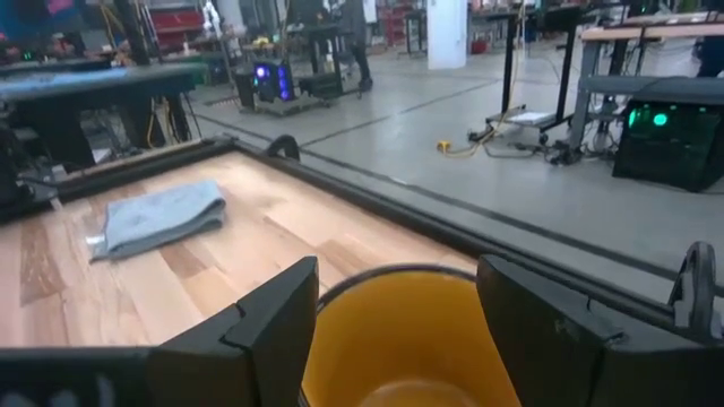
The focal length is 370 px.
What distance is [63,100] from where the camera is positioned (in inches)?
34.45

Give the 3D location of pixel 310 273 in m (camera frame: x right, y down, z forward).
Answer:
(-0.013, 0.017, 0.092)

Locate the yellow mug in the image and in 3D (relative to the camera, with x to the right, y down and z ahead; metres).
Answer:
(389,338), at (0.016, 0.080, 0.219)

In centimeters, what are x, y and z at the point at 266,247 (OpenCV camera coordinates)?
(-11.2, 4.9, 42.5)

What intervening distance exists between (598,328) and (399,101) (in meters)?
4.714

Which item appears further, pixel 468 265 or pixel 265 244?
pixel 265 244

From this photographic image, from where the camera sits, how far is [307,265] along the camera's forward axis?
97mm

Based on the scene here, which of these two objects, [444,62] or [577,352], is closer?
[577,352]

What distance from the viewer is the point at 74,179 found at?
2.153 feet

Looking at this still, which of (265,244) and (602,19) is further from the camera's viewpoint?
(602,19)

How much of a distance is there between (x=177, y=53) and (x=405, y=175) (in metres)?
4.097

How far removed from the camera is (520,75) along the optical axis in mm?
4618

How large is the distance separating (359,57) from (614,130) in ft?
10.343

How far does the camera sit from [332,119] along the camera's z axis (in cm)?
418.5

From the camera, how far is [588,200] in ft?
6.879

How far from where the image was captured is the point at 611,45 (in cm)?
236.8

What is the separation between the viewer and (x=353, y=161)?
120.34 inches

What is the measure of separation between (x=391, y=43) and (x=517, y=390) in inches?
250.21
